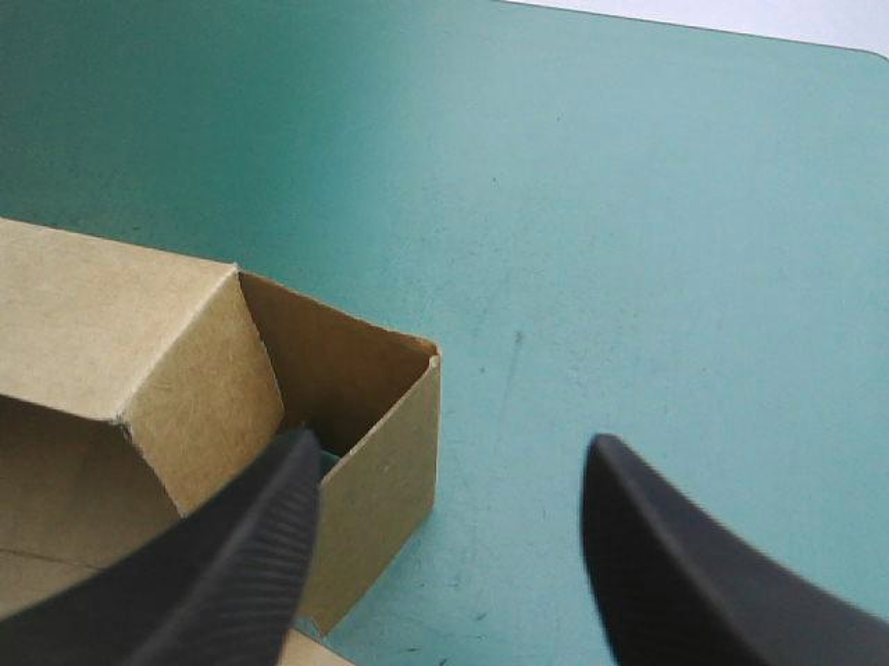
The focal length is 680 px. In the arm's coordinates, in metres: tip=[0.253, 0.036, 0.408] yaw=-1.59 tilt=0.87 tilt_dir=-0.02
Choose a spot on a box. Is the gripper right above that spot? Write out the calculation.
Box: pixel (156, 366)
Where the gripper would land: (435, 623)
Error right in the image ≈ -0.112 m
Error up in the image ≈ 0.074 m
Image right, in the arm's axes = (cos(yaw), sin(yaw)) = (cos(-1.59), sin(-1.59)) = (-0.019, -1.000)
Image up, in the arm's axes = (-sin(yaw), cos(yaw)) = (1.000, -0.019)
Move = error right × image right + error up × image up = -0.112 × (-0.019, -1.000) + 0.074 × (1.000, -0.019) = (0.076, 0.111) m
New position = tip + move = (0.253, 0.036) + (0.076, 0.111) = (0.329, 0.147) m
Length of the move = √(0.076² + 0.111²) = 0.135 m
Lined up (within 0.02 m)? 0.135 ≥ 0.02, so no
